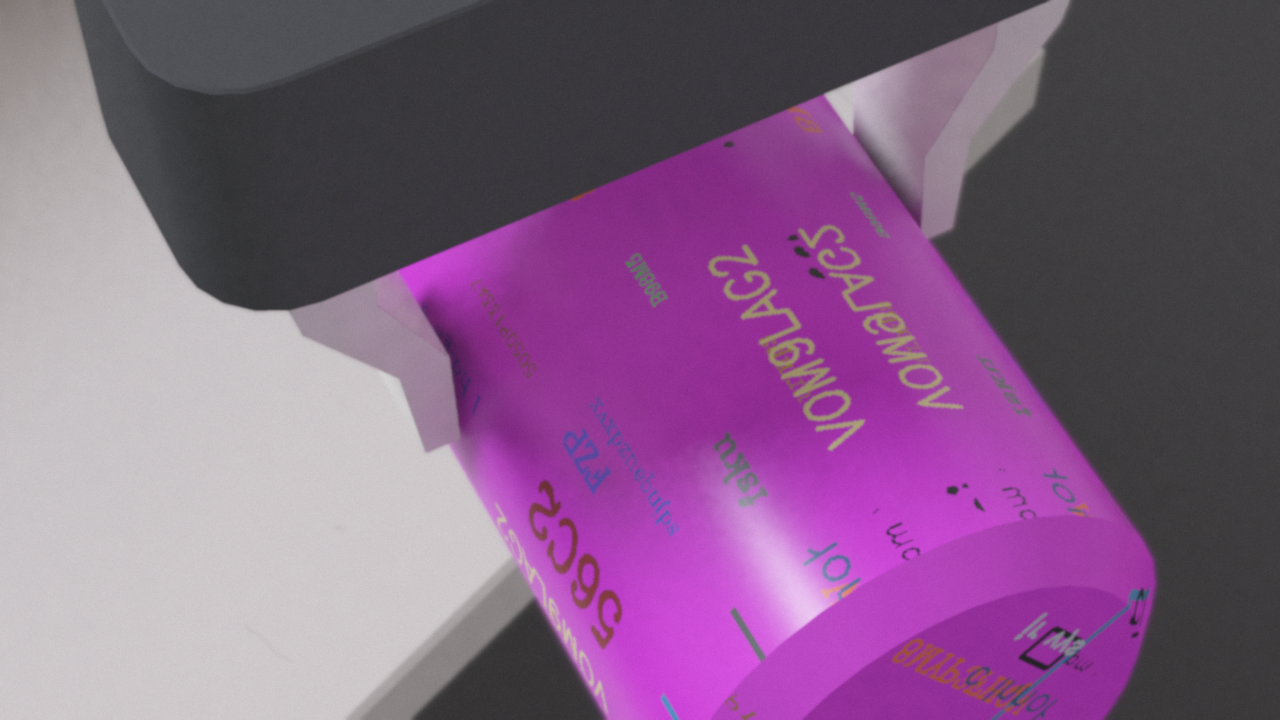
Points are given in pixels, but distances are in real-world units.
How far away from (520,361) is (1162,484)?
1455mm

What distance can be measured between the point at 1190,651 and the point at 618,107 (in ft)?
4.789

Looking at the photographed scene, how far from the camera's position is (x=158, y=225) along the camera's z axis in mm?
407

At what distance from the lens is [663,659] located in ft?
1.391

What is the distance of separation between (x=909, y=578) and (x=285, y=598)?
44.7 cm

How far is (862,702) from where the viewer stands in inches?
16.49

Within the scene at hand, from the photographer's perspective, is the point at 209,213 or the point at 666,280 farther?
the point at 666,280

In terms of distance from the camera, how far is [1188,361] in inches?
75.09

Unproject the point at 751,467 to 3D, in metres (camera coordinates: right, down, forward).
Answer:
(0.013, 0.013, 0.422)

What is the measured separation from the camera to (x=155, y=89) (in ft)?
1.229

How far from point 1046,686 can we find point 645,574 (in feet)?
0.176

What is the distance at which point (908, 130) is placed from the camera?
46.5cm

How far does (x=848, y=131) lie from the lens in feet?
1.555

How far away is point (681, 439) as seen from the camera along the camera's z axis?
1.403 ft

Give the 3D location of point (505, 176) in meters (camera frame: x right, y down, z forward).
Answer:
(-0.015, -0.021, 0.400)

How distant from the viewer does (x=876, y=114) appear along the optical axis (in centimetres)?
47.3

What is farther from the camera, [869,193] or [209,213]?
[869,193]

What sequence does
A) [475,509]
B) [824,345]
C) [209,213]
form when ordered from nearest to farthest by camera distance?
[209,213]
[824,345]
[475,509]

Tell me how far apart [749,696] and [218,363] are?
476 millimetres

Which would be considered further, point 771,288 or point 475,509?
point 475,509

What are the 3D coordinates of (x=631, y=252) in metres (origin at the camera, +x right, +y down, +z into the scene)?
(-0.001, -0.013, 0.441)

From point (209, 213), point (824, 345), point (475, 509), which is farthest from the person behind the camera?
point (475, 509)

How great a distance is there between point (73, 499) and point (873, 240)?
0.443 m
